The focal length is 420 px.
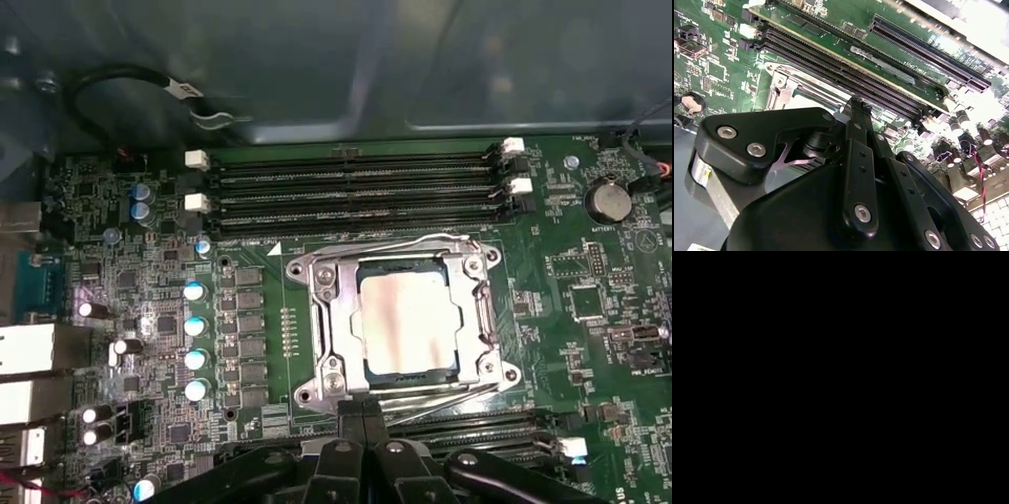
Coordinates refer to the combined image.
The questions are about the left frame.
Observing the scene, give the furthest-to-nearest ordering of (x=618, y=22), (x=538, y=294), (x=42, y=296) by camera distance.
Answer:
(x=538, y=294), (x=42, y=296), (x=618, y=22)

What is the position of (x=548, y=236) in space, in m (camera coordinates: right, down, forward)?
(0.107, -0.010, 0.206)

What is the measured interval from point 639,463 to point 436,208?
0.15 m

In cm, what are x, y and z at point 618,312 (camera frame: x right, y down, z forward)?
(13.9, 2.7, 20.1)

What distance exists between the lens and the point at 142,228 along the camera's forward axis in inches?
7.47

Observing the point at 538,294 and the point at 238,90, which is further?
the point at 538,294

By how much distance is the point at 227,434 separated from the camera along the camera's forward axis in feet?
0.57

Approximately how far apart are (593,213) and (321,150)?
0.460 feet

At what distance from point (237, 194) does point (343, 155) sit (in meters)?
0.06

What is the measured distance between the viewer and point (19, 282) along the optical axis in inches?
6.63

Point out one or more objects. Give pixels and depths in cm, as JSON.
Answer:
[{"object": "cpu cover", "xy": [328, 316], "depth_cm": 18.4}]

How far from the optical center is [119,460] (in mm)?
168

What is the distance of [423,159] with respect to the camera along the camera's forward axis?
0.21 metres

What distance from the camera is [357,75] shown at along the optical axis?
0.534 ft

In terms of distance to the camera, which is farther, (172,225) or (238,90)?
(172,225)

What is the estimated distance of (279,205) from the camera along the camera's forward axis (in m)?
0.19

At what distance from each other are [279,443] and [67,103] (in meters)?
0.15

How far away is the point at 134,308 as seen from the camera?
0.18 metres
